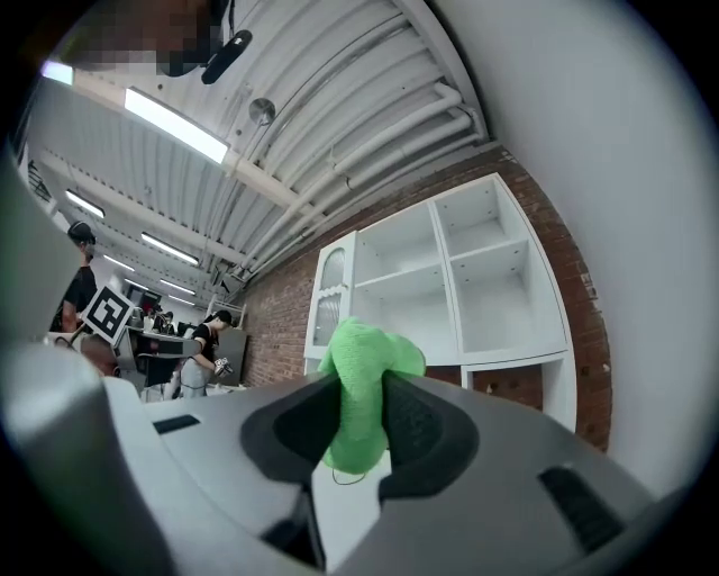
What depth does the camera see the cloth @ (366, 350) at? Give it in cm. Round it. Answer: The camera is 10 centimeters from the cloth @ (366, 350).
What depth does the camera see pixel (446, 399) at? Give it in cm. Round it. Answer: The camera is 6 centimeters from pixel (446, 399).
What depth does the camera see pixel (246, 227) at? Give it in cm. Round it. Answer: The camera is 228 centimeters from pixel (246, 227).
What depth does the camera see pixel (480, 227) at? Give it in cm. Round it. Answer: The camera is 71 centimeters from pixel (480, 227).
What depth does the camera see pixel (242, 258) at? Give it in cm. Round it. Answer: The camera is 297 centimeters from pixel (242, 258).
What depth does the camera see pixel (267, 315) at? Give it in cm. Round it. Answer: The camera is 212 centimeters from pixel (267, 315).
